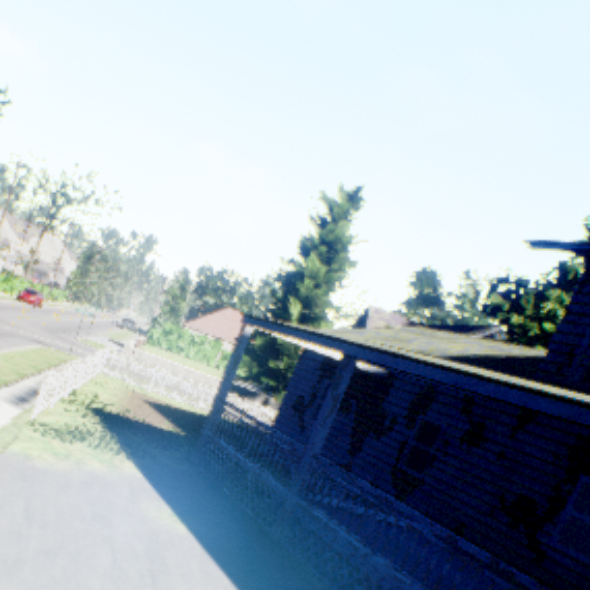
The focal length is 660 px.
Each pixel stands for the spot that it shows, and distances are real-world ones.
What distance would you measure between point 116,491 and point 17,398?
20.5 feet

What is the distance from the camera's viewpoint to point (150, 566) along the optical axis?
9.21 metres

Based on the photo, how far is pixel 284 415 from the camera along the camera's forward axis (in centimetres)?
2457

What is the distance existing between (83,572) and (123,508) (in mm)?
3469

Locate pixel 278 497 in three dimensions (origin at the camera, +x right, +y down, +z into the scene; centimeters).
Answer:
(-37, 449, 1426)

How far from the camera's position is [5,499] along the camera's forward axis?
9.42 meters

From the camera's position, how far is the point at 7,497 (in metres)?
9.54

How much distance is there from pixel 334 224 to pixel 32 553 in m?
42.4

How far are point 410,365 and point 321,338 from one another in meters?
3.02

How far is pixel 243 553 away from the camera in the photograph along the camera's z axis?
11.7 meters

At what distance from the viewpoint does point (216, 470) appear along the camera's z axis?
16944 millimetres

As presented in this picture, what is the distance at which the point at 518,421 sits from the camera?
16506mm

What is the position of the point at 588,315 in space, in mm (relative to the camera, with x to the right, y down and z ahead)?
(6153, 687, 16320)

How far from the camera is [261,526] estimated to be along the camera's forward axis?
14.2 m

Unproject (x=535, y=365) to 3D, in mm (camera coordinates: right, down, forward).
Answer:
(6457, 2215, 20361)

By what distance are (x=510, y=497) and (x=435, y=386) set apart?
406 centimetres

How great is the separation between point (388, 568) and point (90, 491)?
18.0 ft

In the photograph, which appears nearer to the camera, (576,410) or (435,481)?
(576,410)

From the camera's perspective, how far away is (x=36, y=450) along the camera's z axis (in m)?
13.0
